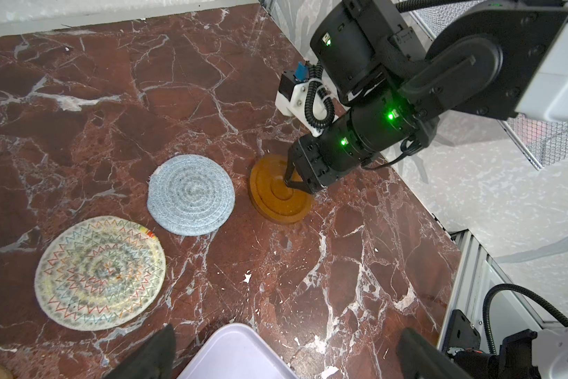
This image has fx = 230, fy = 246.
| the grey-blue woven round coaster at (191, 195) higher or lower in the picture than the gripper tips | Higher |
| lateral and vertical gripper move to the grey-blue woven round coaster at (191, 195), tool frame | Left by 12 cm, down by 3 cm |
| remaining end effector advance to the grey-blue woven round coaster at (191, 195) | 22 cm |
